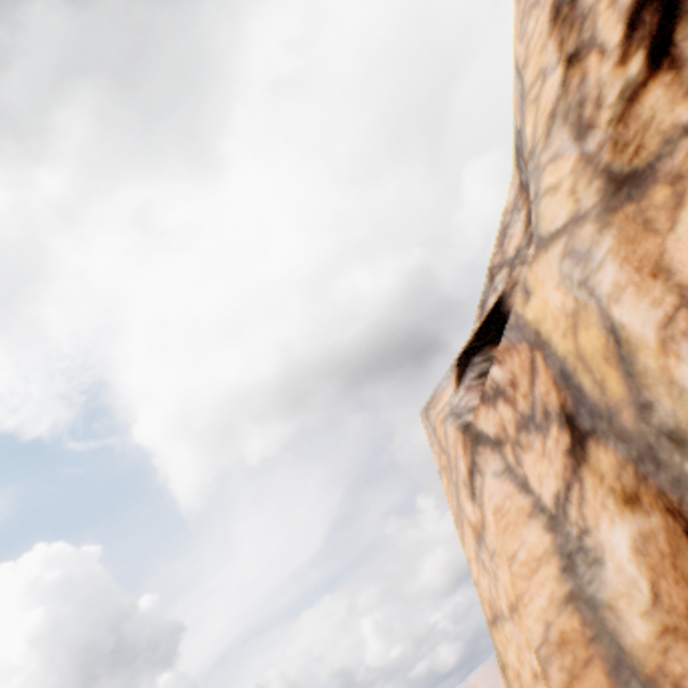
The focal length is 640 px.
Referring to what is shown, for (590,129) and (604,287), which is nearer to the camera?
(604,287)

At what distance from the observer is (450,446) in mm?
6331

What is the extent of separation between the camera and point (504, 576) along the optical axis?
16.0 ft

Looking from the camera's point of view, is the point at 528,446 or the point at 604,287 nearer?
the point at 604,287

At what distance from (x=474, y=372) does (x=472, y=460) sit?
1576mm

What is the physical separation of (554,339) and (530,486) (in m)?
1.13

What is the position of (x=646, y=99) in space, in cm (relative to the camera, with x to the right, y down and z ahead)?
(143, -114, 344)

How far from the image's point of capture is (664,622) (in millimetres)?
3280

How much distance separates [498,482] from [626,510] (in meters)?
1.43

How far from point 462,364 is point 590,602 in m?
3.94

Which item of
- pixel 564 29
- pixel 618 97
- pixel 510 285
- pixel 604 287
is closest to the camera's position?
pixel 604 287

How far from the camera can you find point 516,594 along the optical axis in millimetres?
4600

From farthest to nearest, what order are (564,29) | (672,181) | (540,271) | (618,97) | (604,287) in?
1. (564,29)
2. (540,271)
3. (618,97)
4. (604,287)
5. (672,181)

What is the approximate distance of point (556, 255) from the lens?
12.5ft

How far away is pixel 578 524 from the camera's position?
3960 millimetres

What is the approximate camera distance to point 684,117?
317cm

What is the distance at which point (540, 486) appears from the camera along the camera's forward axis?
4357mm

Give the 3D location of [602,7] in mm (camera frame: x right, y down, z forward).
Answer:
(1404, -1819, 3968)

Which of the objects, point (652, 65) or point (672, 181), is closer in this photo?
point (672, 181)

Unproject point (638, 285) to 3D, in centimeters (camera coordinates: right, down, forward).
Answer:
(132, -23, 317)

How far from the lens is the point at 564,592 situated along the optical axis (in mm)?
3920

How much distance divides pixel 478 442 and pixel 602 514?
1.62 metres

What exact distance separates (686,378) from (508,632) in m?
2.93
